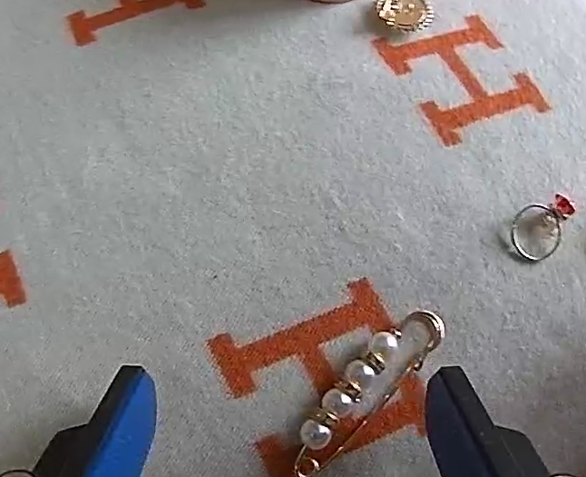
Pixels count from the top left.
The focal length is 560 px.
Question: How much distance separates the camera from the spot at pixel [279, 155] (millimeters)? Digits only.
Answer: 156

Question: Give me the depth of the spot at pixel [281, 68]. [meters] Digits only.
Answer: 0.166

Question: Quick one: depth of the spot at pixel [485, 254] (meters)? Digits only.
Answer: 0.150

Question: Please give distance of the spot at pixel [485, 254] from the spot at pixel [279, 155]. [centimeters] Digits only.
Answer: 6.4

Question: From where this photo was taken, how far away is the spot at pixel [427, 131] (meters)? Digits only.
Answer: 0.162

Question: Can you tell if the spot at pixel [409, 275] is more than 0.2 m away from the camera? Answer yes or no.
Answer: no

